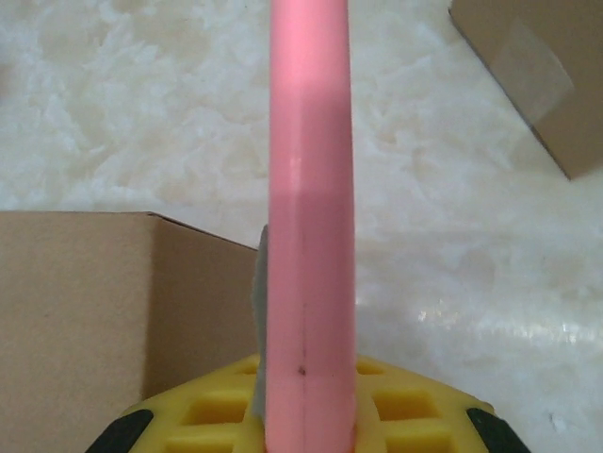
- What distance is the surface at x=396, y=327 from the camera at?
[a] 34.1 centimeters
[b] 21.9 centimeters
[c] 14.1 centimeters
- [b] 21.9 centimeters
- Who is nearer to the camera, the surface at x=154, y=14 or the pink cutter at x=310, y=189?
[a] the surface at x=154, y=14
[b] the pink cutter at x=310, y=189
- [b] the pink cutter at x=310, y=189
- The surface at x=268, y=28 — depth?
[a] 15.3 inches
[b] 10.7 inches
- [b] 10.7 inches
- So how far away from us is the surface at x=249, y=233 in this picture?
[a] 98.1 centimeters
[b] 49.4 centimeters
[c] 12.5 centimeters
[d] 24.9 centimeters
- [d] 24.9 centimeters
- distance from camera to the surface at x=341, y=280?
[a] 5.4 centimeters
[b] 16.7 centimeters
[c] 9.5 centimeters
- [a] 5.4 centimeters
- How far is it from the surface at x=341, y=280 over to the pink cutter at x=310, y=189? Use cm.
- 1.4 centimeters.
